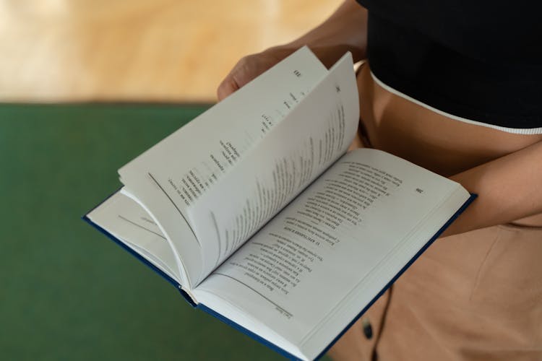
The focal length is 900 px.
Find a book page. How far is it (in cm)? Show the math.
Pixel: (335, 246)
Endpoints: (218, 307), (441, 177)
Span in pixels = sqrt((441 - 218)^2 + (307 - 177)^2) = 258 px
True span ≈ 21.0 cm
Depth = focal length * true span / span in pixels = 900 * 21.0 / 258 = 73.3 cm
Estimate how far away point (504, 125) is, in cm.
76.5
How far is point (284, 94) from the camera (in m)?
0.773
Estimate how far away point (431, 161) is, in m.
0.836
